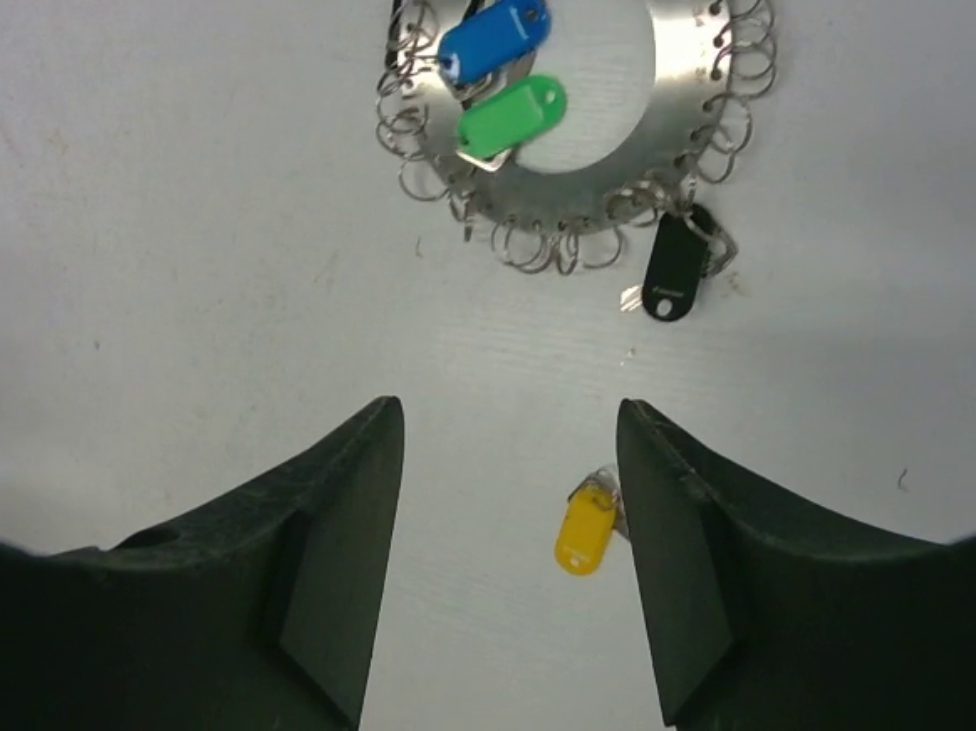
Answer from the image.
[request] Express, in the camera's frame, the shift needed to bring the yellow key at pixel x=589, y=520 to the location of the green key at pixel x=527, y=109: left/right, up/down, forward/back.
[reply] left: 3.0 cm, up: 18.2 cm, back: 3.9 cm
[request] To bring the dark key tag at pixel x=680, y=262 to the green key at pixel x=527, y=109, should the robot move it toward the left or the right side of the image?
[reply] left
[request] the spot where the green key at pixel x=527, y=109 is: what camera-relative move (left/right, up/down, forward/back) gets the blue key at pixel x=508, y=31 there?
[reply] right: 0.8 cm, down: 3.0 cm, forward: 0.6 cm
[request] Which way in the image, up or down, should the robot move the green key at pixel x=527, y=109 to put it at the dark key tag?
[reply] down
